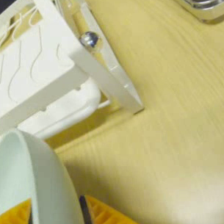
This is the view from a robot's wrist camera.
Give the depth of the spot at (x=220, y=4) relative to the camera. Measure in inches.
7.4 in
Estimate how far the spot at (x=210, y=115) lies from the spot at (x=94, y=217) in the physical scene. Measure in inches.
5.0 in
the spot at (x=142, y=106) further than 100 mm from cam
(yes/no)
yes
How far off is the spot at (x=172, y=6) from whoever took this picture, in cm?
26.2 cm
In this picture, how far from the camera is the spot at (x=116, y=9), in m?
0.320 m
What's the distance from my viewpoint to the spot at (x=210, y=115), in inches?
7.2 in
